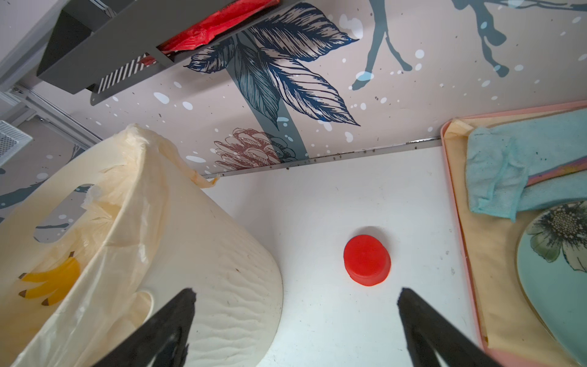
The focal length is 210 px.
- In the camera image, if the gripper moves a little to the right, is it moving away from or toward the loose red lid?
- Toward
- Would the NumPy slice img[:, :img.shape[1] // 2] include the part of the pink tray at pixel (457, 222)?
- No
